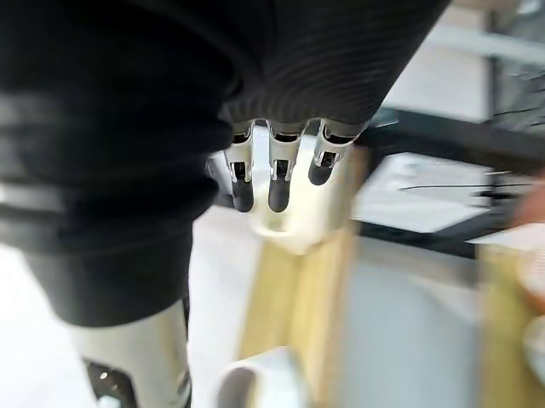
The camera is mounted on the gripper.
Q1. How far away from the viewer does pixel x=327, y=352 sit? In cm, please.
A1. 21.7 centimeters

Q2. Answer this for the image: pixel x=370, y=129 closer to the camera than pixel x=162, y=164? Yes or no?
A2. no

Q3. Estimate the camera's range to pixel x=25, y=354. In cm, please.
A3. 44.0 centimeters

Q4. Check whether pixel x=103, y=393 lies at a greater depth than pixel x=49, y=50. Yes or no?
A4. yes

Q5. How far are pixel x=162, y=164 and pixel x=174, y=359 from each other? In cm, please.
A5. 5.6 centimeters

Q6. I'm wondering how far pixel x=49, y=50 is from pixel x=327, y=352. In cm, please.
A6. 24.4 centimeters

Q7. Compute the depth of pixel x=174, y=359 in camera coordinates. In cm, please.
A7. 7.2 centimeters

